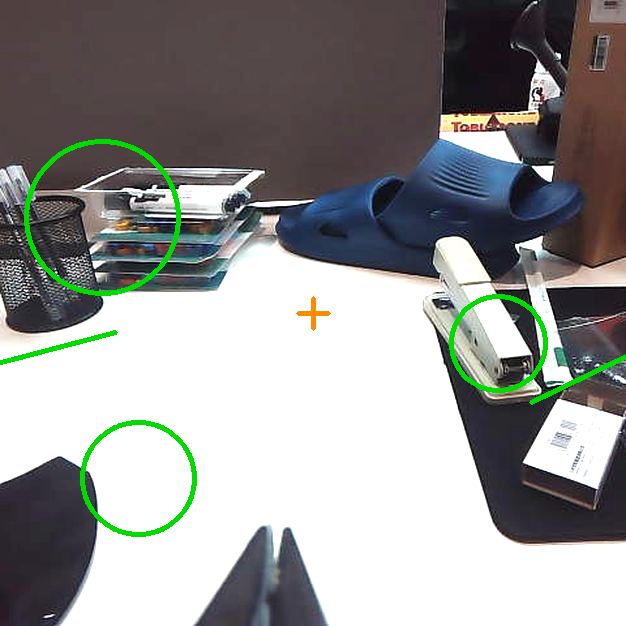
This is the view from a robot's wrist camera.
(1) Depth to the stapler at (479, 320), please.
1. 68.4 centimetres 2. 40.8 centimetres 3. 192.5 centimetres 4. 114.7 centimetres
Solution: 2
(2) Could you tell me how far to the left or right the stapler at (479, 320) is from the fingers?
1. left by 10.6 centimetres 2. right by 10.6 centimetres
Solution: 2
